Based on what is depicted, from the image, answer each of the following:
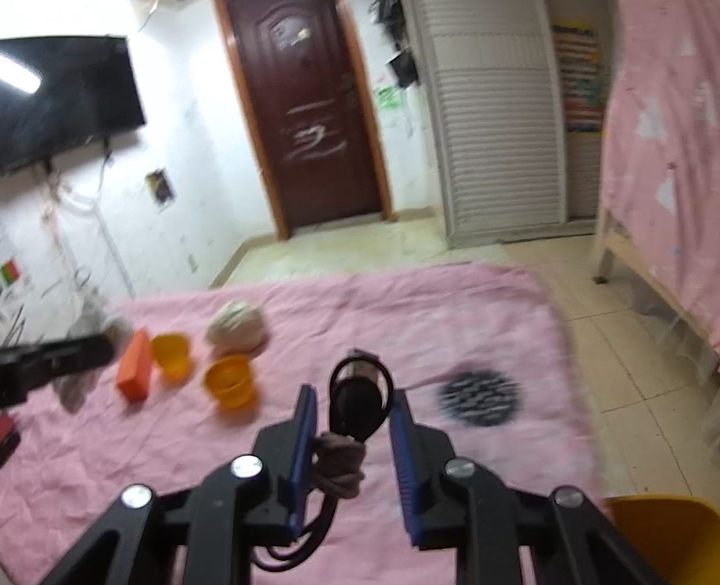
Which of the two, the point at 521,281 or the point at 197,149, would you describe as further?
the point at 197,149

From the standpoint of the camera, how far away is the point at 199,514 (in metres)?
0.06

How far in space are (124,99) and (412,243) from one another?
1883 mm

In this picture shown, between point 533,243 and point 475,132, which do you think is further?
point 533,243

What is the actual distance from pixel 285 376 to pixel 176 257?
185.8 cm

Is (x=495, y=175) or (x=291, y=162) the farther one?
(x=291, y=162)

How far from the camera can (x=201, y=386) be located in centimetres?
27.5

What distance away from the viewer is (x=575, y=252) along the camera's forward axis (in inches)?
71.93

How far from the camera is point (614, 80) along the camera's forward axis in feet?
3.50

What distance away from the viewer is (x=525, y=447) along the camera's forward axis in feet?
0.57

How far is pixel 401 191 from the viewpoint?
2592 millimetres

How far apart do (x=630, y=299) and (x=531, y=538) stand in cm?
179.3

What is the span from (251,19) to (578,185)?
2495 mm

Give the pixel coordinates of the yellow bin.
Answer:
(687,556)

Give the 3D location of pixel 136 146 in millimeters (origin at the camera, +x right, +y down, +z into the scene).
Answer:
(-1148, -777, 1514)

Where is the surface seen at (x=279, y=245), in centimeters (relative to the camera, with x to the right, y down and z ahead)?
(-60.7, -36.1, 270.8)

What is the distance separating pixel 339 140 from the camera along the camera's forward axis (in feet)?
8.18

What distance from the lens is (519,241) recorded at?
2060 mm
